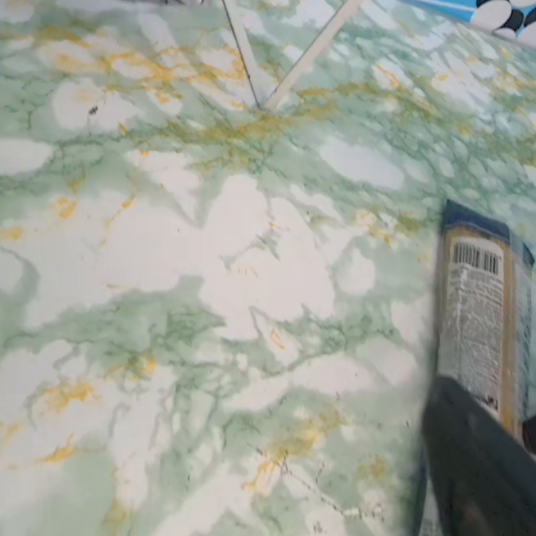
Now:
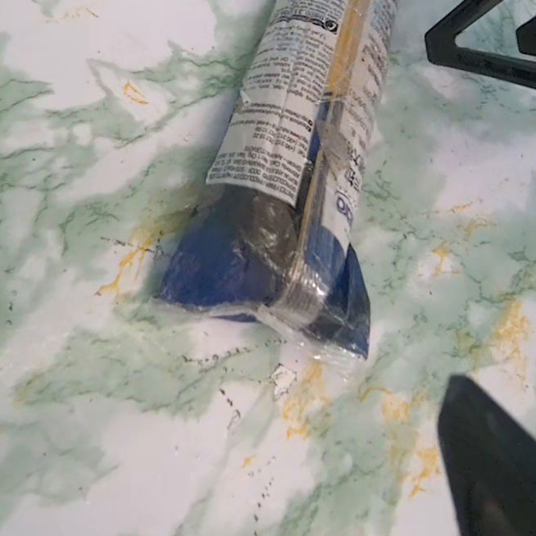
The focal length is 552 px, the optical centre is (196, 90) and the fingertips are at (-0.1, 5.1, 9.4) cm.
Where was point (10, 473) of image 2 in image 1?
out of view
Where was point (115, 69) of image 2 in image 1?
[266, 317]
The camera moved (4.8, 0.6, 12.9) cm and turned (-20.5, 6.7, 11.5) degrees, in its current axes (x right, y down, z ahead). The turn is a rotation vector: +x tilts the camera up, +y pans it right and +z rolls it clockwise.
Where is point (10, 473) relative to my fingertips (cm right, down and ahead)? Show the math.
Match in image 1: out of view, so can't triangulate
Depth by eye: about 16.3 cm
Right of the camera: about -5.6 cm
Down from the camera: about 10.7 cm
From the fingertips = (right, down, depth) - fingertips = (-5.6, 10.7, 16.3) - (-0.1, 5.1, 9.4) = (-5.5, 5.6, 6.9) cm
Would closing now pinch that exact spot? no
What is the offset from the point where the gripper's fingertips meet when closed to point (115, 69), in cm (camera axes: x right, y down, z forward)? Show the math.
Match in image 1: (266, 317)
Lens distortion: small
Without the rotation = (266, 317) rotated by (20.5, -6.7, -11.5) degrees = (219, 97)
Shift in x = 219 - 115 = 104 px
Pixels from centre = 219 - 196 = 23 px
Depth = (focal length * move right - pixels from centre * move ahead) / shift = (552 * 4.8 - 23 * 12.9) / 104 = (2649.6 - 296.7) / 104 = 2352.9 / 104 = 22.6 cm
Right of the camera = (x - centre x) * depth / focal length = (115 - 196) * 22.6 / 552 = -3.3 cm
Down from the camera = (y - centre y) * depth / focal length = (69 - 90) * 22.6 / 552 = -0.9 cm
From the fingertips = (right, down, depth) - fingertips = (-3.3, -0.9, 22.6) - (-0.1, 5.1, 9.4) = (-3.2, -6.0, 13.2) cm
Would closing now pinch that exact spot? no
